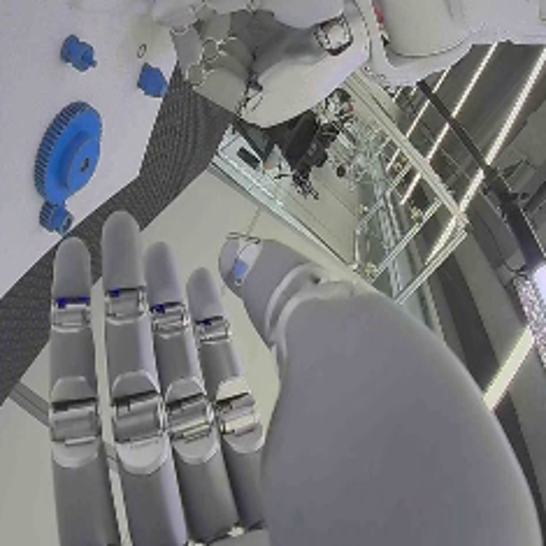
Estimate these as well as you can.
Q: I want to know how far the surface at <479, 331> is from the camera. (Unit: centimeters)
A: 223.5 cm
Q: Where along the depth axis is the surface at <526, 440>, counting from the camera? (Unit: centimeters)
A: 164.1 cm
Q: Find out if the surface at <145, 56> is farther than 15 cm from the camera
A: yes
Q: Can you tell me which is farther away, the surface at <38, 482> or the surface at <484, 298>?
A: the surface at <484, 298>
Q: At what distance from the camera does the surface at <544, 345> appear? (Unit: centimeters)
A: 48.7 cm
